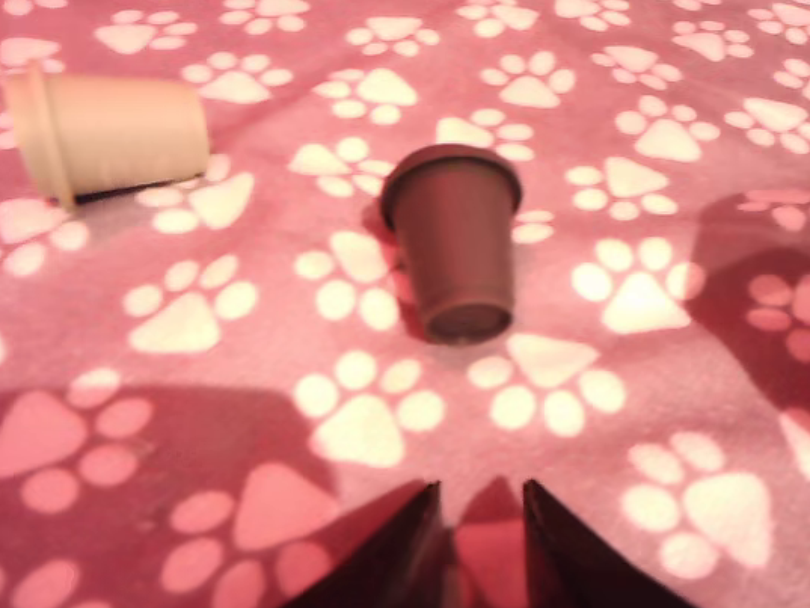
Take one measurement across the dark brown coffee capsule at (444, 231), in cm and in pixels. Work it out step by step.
True size ≈ 4.6 cm
Opposite edges: (444, 145), (444, 343)
Apparent size = 343 - 145 = 198 px
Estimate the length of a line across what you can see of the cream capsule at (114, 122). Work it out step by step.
True size ≈ 4.4 cm
Opposite edges: (18, 148), (199, 100)
Apparent size = sqrt((199 - 18)^2 + (148 - 100)^2) = 187 px
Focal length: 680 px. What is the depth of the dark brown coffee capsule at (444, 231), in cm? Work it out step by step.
Depth = focal length * true size / apparent size = 680 * 4.6 / 198 = 15.8 cm
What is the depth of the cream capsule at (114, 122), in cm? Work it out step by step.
Depth = focal length * true size / apparent size = 680 * 4.4 / 187 = 16.0 cm
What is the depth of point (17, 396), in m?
0.146
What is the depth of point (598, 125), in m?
0.225
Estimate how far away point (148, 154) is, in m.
0.178
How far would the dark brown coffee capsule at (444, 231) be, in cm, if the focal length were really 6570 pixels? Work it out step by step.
Depth = focal length * true size / apparent size = 6570 * 4.6 / 198 = 152.6 cm
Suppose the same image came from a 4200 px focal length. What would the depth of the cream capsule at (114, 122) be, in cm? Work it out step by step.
Depth = focal length * true size / apparent size = 4200 * 4.4 / 187 = 98.8 cm
